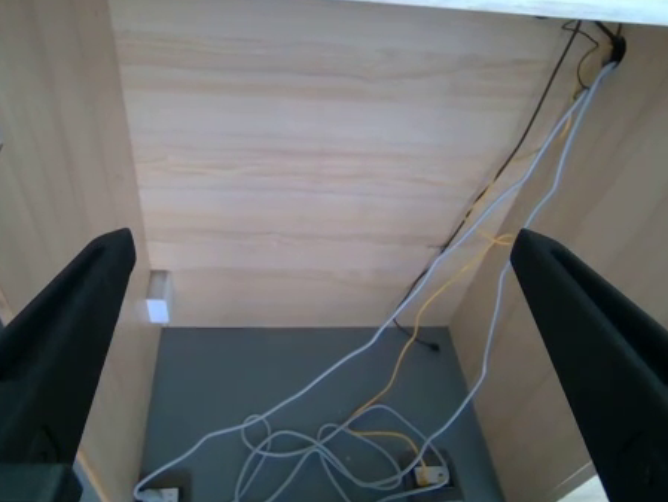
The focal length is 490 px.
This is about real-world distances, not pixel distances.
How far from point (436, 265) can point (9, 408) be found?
1091 mm

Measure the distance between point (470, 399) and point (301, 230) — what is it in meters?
0.560

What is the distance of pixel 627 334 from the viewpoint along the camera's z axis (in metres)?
0.099

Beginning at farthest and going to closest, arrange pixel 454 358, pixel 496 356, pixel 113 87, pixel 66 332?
pixel 454 358, pixel 496 356, pixel 113 87, pixel 66 332

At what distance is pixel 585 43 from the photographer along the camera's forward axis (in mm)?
820

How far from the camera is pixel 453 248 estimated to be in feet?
3.605

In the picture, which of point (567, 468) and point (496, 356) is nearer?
point (567, 468)

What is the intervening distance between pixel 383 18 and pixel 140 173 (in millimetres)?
464

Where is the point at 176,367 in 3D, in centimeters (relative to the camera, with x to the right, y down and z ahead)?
(-35.1, 26.2, 109.7)

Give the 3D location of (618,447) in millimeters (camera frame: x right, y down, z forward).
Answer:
(51, 35, 95)

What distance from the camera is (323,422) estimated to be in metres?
1.081

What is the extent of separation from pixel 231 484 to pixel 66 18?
84.4cm

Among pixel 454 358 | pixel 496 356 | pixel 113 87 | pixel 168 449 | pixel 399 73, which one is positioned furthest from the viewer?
pixel 454 358

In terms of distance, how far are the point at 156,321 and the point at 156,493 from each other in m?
0.328

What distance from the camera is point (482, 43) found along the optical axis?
805 mm

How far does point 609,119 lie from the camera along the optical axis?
82.2 cm

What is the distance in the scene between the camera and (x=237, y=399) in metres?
1.077

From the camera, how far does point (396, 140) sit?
0.898 meters

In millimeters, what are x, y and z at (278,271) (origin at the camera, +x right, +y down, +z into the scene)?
(-118, 49, 1079)

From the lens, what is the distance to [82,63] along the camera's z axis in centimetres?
56.5

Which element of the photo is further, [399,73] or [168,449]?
[168,449]

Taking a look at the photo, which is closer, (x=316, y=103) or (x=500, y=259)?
(x=316, y=103)

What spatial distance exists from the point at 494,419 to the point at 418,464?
0.618ft
